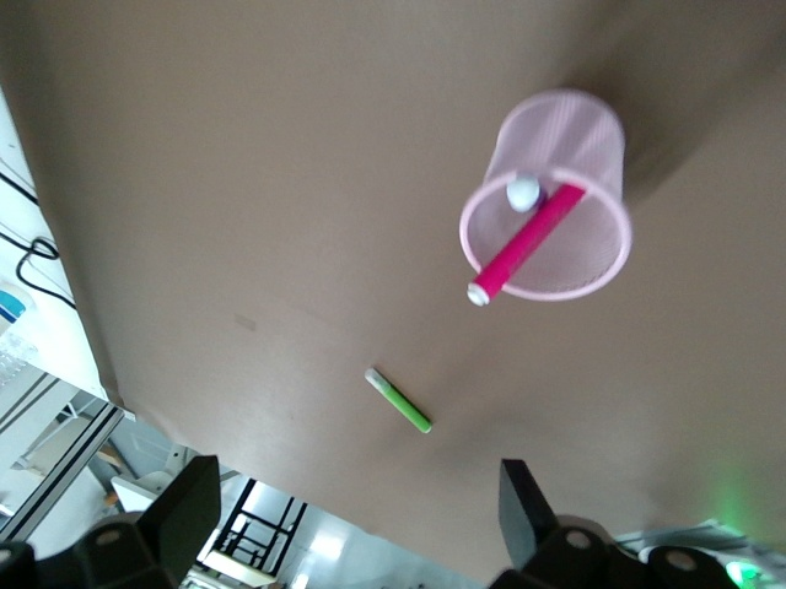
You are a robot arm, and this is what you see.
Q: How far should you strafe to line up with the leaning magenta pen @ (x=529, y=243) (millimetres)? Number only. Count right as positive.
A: 85
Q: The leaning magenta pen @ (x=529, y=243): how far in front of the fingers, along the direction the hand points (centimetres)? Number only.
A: 10.5
